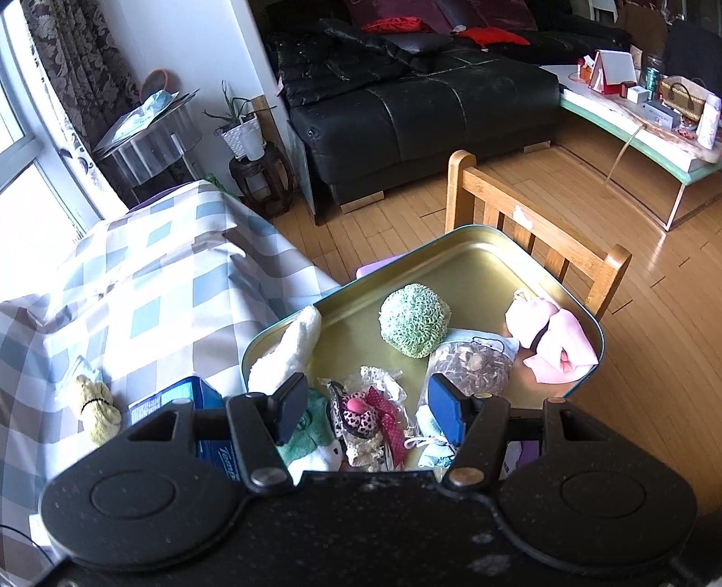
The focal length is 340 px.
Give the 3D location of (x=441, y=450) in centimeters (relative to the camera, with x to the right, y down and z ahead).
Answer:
(4.9, 10.6, 21.2)

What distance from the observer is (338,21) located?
0.978 m

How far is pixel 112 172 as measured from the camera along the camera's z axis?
70.7cm

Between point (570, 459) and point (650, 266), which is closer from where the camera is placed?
point (570, 459)

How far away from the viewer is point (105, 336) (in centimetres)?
42.1

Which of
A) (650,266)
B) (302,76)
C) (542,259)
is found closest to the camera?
(542,259)

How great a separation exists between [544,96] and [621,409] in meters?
1.068

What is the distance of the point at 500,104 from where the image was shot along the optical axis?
3.083 ft

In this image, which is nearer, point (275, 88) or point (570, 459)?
point (570, 459)

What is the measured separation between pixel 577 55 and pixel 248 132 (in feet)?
6.716

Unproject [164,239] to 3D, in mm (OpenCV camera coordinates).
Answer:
(-393, -110, 550)

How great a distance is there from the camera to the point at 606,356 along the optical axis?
616 mm

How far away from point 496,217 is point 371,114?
0.710m

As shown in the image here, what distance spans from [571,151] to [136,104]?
1.699 m

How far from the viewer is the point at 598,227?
0.858m

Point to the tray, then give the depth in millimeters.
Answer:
[474,258], 353 millimeters

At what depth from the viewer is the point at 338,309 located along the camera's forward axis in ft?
1.117

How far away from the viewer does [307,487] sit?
2.10 inches
